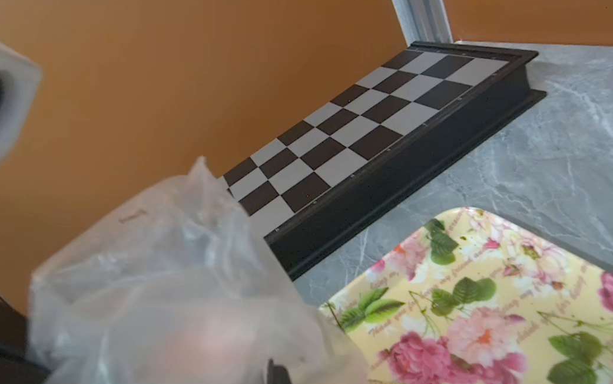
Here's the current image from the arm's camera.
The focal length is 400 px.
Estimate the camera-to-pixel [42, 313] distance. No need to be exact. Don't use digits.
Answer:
four inches
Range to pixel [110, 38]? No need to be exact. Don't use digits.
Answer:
sixteen inches
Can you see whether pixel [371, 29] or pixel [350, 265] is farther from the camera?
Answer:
pixel [371, 29]
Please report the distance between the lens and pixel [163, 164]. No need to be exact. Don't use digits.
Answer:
eighteen inches
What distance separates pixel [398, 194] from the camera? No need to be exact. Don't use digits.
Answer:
thirteen inches
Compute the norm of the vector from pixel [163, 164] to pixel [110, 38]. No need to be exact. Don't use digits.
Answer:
six inches
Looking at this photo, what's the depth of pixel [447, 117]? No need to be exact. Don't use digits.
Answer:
thirteen inches
